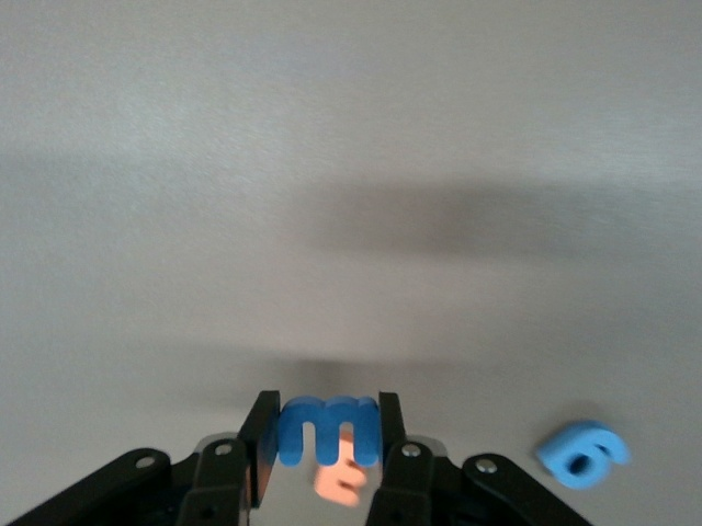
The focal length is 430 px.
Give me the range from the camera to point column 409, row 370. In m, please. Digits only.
0.19

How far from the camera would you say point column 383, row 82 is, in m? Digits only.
0.16

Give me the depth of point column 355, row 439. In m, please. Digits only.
0.15

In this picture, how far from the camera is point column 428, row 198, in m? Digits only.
0.17

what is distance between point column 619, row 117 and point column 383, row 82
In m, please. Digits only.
0.09

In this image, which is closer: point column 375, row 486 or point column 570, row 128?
point column 570, row 128

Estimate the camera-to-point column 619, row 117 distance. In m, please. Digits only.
0.16

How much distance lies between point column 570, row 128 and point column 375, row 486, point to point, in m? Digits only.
0.18

